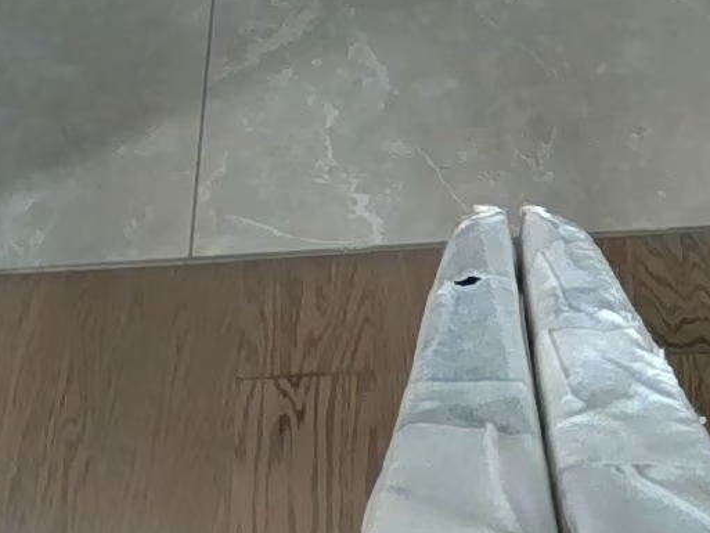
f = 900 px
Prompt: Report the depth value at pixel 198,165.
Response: 38.9in

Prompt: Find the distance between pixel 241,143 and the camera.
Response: 39.3in

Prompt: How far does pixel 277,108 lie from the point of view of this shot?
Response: 40.0in

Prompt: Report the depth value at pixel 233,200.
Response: 37.9in

